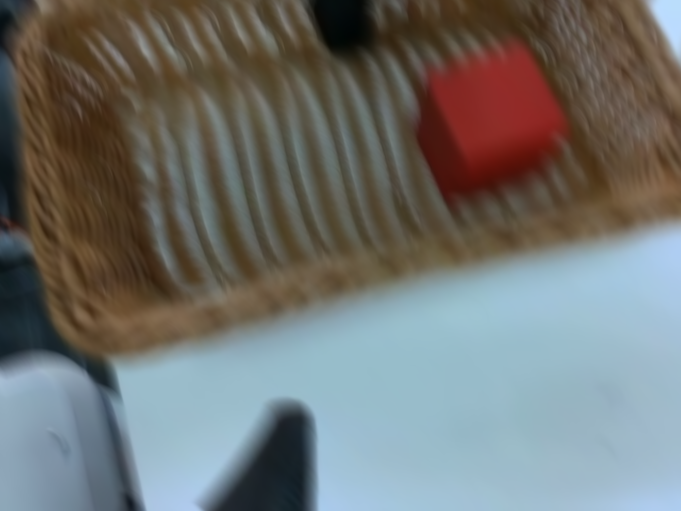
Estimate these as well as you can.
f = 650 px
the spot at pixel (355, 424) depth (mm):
423
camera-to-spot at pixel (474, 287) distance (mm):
463
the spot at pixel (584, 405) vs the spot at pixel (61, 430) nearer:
spot at pixel (584, 405)
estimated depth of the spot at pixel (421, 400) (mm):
431
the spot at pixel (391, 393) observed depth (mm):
432
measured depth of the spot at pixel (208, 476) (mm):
408
